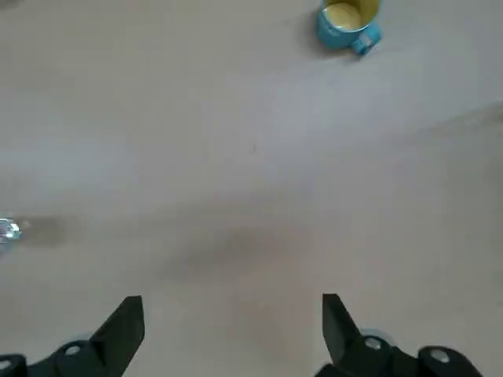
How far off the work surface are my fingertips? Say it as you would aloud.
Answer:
Four hundred six millimetres.
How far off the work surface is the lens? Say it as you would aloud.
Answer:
Five hundred fifty millimetres.
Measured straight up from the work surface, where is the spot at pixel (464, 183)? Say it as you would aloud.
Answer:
Zero millimetres.
